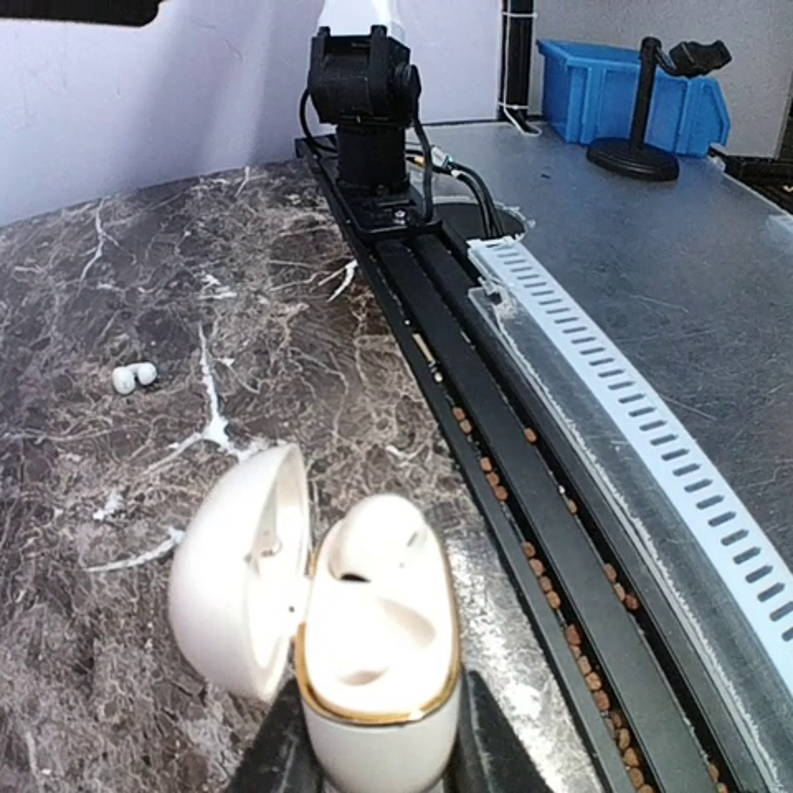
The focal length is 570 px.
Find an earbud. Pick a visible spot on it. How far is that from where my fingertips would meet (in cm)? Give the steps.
Where the fingertips would meet: at (384, 699), depth ≈ 9.2 cm
Earbud: at (382, 536), depth ≈ 8.8 cm
Forward = object depth - fingertip depth = 8.8 - 9.2 = -0.4 cm
Right of the fingertips ≈ -0.1 cm
Down from the fingertips ≈ -3.2 cm
Straight-line distance = sqrt(forward^2 + right^2 + down^2) = sqrt((-0.4)^2 + (-0.1)^2 + (-3.2)^2) = 3.2 cm
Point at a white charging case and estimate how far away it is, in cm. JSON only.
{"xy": [369, 612], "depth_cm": 7.7}
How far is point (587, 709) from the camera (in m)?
0.18
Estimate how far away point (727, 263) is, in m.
0.41
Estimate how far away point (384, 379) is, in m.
0.32
